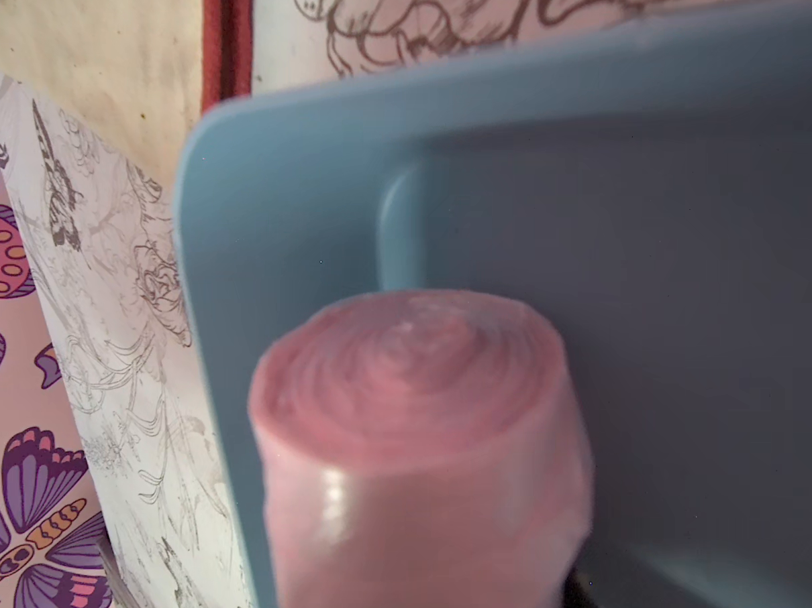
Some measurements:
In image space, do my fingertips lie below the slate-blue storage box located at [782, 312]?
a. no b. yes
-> b
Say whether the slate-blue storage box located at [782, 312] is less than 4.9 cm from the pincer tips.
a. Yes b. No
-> b
